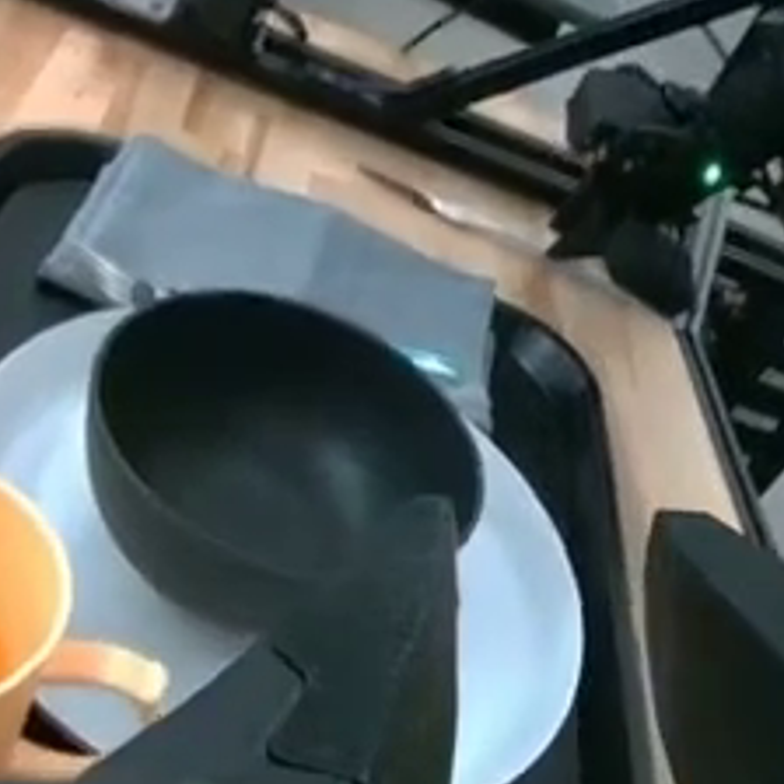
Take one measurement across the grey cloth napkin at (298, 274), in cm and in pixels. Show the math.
Real span ≈ 23.3 cm
Edges: (81, 203), (489, 338)
Apparent span = √((489 − 81)² + (338 − 203)²) = 430 px
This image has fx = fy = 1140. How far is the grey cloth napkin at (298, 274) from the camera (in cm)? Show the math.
Distance = focal length × real span ÷ apparent span = 1140 × 23.3 ÷ 430 = 61.8 cm
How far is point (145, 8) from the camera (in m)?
0.80
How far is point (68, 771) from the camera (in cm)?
34.0
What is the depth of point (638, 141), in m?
0.70
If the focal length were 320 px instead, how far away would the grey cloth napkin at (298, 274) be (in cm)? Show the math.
Distance = focal length × real span ÷ apparent span = 320 × 23.3 ÷ 430 = 17.3 cm
